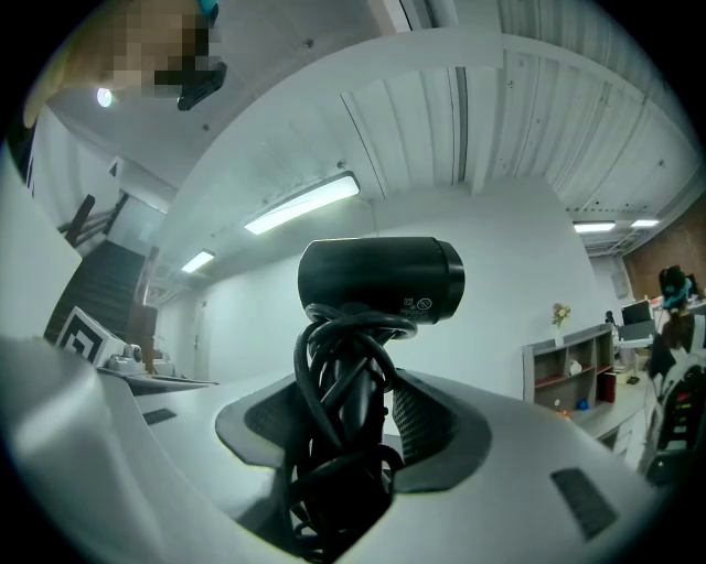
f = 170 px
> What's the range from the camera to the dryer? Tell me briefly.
About 10.0 centimetres from the camera.
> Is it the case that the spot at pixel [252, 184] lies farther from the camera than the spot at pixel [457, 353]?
Yes.
